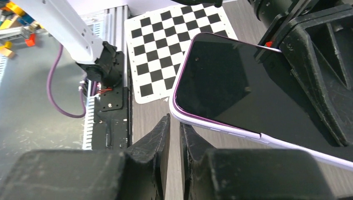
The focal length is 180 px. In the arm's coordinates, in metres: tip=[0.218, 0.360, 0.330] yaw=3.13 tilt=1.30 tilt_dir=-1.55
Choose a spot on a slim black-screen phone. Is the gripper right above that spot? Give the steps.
Slim black-screen phone: at (233, 92)
Where the gripper would land: (174, 120)
Error right in the picture ≈ 0.047 m
Error up in the picture ≈ 0.013 m
Picture right, in the arm's axes = (cos(yaw), sin(yaw)) = (cos(3.13), sin(3.13)) = (-1.000, 0.012)
Picture up, in the arm's axes = (-sin(yaw), cos(yaw)) = (-0.012, -1.000)
Move = error right × picture right + error up × picture up = 0.047 × (-1.000, 0.012) + 0.013 × (-0.012, -1.000) = (-0.047, -0.012) m
Target = tip + move = (0.218, 0.360) + (-0.047, -0.012) = (0.171, 0.348) m
Distance to move = √((-0.047)² + (-0.012)²) = 0.049 m
Lined up (within 0.02 m)? 0.049 ≥ 0.02, so no
